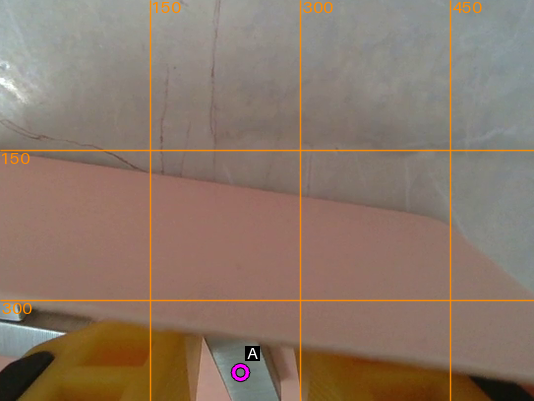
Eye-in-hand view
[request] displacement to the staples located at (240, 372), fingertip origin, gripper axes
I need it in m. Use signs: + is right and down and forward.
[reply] (-0.001, +0.014, -0.006)
